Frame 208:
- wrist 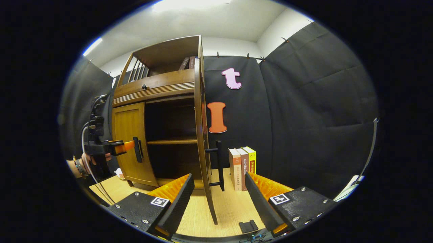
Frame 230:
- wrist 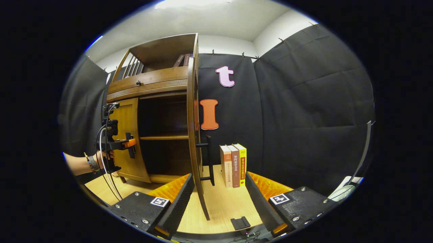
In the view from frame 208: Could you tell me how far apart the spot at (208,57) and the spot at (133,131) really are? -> roughly 127.4 cm
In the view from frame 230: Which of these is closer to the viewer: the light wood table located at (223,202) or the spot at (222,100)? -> The nearer one is the light wood table located at (223,202).
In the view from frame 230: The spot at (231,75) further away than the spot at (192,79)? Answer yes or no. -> Yes.
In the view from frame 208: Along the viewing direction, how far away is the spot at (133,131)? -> Depth: 47.6 cm.
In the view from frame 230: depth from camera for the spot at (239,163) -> 59.1 cm or so.
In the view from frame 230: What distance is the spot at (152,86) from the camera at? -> Its depth is about 47.0 cm.
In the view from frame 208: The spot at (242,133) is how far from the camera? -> It's 109.2 cm away.
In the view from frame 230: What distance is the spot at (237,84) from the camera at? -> Depth: 115.1 cm.
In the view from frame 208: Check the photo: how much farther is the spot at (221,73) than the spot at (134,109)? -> That's about 65.1 cm.
